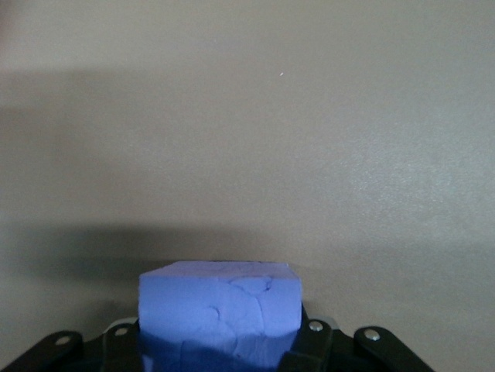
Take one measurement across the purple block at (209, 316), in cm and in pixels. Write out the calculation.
Actual span: about 5.7 cm
Opposite edges: (139, 316), (300, 316)
Span in the image = 300 - 139 = 161 px
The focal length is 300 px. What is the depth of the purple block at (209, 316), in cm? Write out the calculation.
Distance from the camera = focal length * actual span / span in the image = 300 * 5.7 / 161 = 10.6 cm
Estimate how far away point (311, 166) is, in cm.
17.7
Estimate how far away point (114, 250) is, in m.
0.184
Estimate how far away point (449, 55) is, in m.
0.174
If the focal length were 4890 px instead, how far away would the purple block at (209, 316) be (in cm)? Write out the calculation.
Distance from the camera = focal length * actual span / span in the image = 4890 * 5.7 / 161 = 173.1 cm
